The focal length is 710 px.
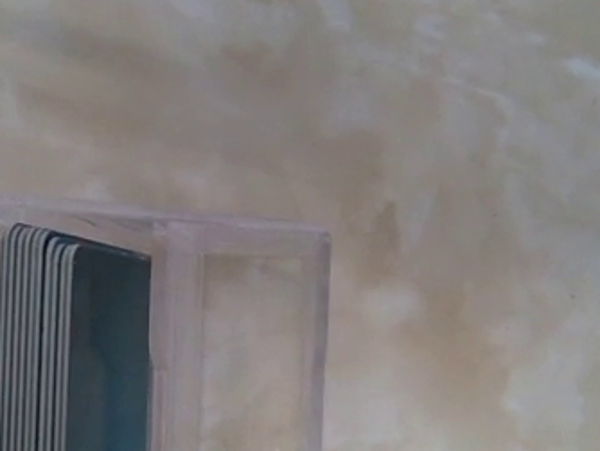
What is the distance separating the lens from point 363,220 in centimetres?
18.9

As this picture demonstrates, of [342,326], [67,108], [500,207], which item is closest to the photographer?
[67,108]

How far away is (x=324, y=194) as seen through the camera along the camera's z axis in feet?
0.608

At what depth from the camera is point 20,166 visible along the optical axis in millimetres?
158

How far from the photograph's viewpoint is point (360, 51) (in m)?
0.194

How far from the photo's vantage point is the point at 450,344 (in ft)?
0.639

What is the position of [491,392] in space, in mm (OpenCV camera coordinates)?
(52, 46, 198)

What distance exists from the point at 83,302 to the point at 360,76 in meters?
0.117

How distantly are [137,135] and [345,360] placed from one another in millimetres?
77

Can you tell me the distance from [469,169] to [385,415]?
0.071m

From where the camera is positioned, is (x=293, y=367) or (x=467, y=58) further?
(x=467, y=58)

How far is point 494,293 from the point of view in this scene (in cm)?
20.2

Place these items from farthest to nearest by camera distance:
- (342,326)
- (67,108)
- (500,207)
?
(500,207)
(342,326)
(67,108)

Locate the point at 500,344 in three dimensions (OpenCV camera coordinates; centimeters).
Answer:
(5.5, 3.3, 20.1)

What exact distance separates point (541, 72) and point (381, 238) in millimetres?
71

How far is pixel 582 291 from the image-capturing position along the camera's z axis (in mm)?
213

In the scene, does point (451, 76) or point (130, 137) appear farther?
point (451, 76)

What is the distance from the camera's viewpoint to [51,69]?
0.163 metres

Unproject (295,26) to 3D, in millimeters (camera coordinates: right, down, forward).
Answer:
(-2, -51, 187)

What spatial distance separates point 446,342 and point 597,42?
10.2 cm

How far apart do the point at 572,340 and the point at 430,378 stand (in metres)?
0.048

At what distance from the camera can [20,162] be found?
15.8 cm

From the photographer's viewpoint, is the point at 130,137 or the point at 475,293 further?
the point at 475,293
